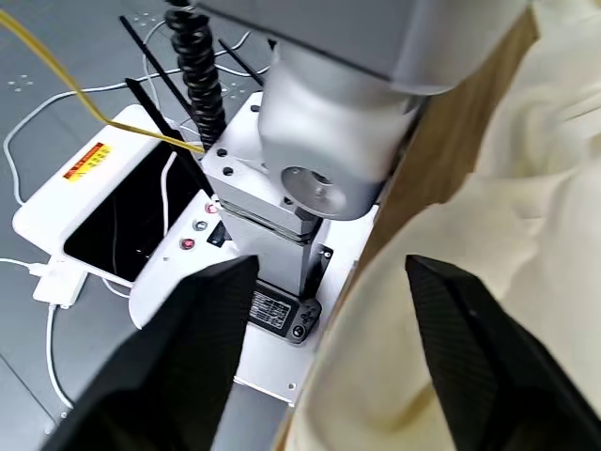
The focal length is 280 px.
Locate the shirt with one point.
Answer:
(488, 282)

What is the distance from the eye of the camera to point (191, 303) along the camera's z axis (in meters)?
0.07

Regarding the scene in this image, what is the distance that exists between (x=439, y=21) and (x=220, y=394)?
11.0 centimetres

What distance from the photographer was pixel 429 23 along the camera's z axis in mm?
71

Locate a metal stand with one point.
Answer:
(270,246)

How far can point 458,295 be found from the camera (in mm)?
67

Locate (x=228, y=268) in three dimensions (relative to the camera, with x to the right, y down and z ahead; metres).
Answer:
(-0.023, 0.008, 0.082)

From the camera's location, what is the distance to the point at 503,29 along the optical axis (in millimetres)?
84

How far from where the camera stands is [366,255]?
0.14m

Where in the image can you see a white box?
(104,215)

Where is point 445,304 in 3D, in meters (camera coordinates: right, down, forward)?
(0.035, 0.016, 0.073)

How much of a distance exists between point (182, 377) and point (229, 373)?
21 mm

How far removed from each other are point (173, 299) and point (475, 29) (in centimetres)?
10.5

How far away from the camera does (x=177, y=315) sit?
63mm

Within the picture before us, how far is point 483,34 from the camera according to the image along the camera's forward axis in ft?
0.26

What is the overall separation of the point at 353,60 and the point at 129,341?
9.4 cm

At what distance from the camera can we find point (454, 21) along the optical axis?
0.07 meters
